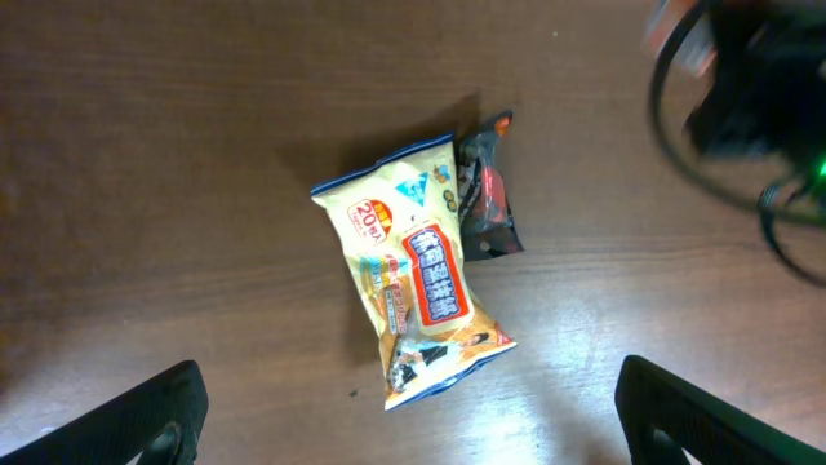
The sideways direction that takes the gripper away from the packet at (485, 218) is left.
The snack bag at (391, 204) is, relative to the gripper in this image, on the left.
